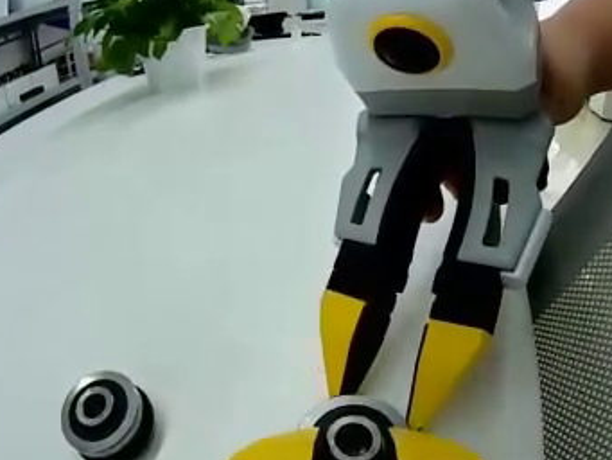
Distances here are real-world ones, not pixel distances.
<question>The point at (587, 385) is how far from the point at (200, 105)? Roughly is fine.</question>
<answer>Approximately 617 mm.</answer>
<question>What distance is the point at (149, 238) from the camera at? Roughly is fine.</question>
<answer>It's about 268 mm away.</answer>
<question>How far away does the point at (200, 105) sit from the point where this was shot? Roughly is fine.</question>
<answer>About 588 mm.</answer>
<question>Give the depth of the point at (264, 159) relative to the camera. Roughly is fine.</question>
<answer>Estimated at 367 mm.</answer>
<question>Give me the range from the camera to the point at (191, 322). Roughly is fine.</question>
<answer>195 mm or so.</answer>
<question>Can you tell how far the point at (338, 290) is from the camera? Roughly is fine.</question>
<answer>156 mm, roughly.</answer>
